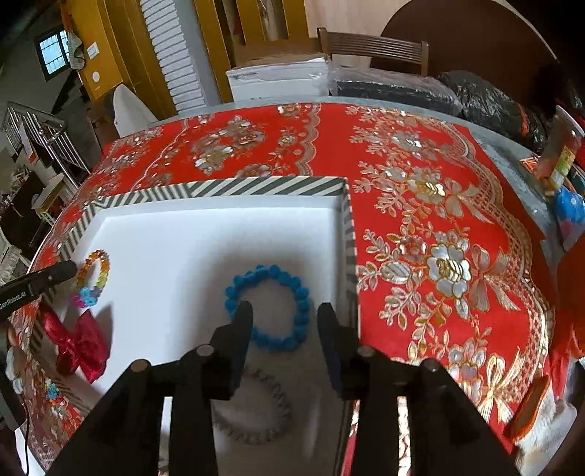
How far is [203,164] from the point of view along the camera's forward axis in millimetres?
281

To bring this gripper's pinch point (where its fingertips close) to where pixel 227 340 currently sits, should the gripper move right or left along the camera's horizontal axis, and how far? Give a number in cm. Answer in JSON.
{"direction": "left", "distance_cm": 2.3}

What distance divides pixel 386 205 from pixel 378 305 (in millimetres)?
101

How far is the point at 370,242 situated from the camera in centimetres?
17.6

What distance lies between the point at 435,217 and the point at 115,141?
701 millimetres

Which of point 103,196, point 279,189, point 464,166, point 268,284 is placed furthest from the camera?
point 103,196

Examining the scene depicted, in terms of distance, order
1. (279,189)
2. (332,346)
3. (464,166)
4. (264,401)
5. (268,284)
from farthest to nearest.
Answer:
1. (464,166)
2. (279,189)
3. (268,284)
4. (264,401)
5. (332,346)

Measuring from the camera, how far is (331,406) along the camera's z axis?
0.110 meters

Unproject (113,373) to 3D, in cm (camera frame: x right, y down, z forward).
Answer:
(-14.8, 10.7, 13.2)

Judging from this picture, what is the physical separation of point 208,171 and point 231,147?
0.194ft

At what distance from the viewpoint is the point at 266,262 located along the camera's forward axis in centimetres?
17.4

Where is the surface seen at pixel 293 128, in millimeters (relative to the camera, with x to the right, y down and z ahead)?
(17, -185, 304)

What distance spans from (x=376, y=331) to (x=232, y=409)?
0.357 ft

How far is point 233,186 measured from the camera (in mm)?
192

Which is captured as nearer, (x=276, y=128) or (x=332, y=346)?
(x=332, y=346)

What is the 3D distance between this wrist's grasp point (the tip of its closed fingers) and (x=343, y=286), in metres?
0.047

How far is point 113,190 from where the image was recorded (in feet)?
0.983

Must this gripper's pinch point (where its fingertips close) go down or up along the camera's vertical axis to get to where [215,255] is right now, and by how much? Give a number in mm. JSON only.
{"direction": "up", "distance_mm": 32}

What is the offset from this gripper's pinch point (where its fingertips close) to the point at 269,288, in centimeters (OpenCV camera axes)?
(-1.0, -0.9, 3.3)

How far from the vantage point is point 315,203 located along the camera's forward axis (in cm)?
19.4

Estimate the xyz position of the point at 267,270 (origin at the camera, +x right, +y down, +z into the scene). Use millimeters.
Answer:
(-11, 15, 165)

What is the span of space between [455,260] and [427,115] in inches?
13.13

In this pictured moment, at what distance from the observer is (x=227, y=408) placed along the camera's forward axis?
0.116 meters

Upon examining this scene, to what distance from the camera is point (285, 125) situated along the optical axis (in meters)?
0.312

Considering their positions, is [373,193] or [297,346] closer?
[297,346]

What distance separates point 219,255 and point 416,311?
16.2cm

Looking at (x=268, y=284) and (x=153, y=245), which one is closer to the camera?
(x=268, y=284)
